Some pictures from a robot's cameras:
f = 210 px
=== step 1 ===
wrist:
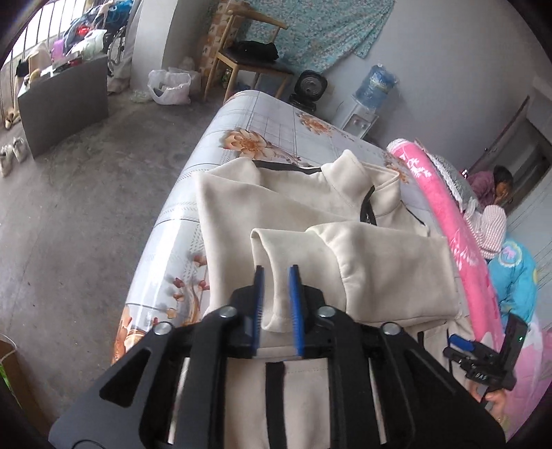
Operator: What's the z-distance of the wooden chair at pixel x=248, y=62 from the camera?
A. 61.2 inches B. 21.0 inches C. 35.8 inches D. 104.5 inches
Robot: C.
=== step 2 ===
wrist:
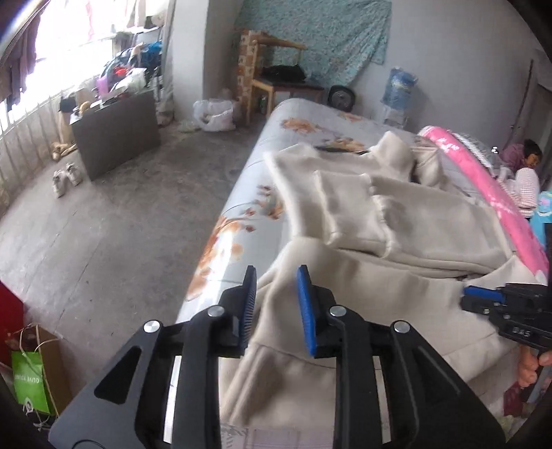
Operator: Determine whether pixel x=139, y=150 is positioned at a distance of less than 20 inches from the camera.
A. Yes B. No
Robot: B.
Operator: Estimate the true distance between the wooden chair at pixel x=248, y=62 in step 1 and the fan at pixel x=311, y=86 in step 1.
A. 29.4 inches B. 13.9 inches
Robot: A.
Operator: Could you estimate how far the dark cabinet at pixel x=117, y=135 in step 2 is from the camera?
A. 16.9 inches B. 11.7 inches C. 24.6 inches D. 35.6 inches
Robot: D.
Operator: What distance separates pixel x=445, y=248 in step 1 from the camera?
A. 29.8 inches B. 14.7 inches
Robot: B.
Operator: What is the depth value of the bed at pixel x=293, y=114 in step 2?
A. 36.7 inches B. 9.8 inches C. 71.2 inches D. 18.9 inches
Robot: D.
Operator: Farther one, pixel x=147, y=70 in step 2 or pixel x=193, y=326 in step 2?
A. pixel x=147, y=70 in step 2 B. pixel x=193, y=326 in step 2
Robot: A.
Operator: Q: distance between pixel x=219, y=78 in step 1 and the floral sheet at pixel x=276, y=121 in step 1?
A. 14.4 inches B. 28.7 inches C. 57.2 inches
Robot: C.
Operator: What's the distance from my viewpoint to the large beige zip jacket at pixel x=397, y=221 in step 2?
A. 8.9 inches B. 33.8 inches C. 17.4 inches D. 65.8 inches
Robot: A.
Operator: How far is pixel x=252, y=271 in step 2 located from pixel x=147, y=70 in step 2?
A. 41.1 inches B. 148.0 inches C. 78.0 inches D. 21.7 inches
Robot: C.
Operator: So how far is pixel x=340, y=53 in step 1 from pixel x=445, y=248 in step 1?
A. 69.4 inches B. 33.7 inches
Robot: A.
